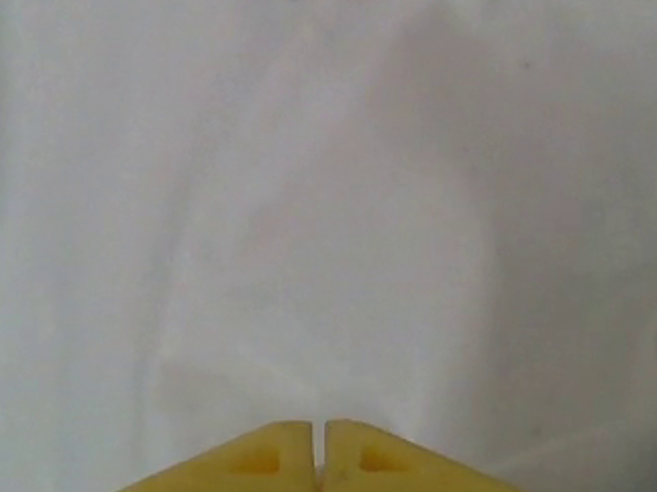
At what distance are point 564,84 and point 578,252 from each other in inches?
1.24

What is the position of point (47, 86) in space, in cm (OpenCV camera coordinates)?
(-7.7, -4.4, 21.4)

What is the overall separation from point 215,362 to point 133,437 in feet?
0.116

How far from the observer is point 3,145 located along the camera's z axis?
8.86 inches

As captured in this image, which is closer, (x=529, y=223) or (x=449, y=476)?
(x=449, y=476)

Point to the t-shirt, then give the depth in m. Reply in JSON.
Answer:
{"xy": [72, 86], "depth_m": 0.209}

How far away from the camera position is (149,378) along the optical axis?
207mm

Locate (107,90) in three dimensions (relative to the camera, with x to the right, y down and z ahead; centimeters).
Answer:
(-5.7, -4.0, 20.3)

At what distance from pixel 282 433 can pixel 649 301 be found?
3.31 inches

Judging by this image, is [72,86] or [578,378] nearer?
[578,378]

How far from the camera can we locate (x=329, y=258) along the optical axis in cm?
17.6

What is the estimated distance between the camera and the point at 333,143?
0.173m

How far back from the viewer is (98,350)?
0.704 ft

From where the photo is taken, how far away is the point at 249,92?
18.2 cm

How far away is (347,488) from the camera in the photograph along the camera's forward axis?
0.076 meters

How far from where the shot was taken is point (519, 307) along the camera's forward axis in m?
0.156

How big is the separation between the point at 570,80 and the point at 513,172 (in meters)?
0.020
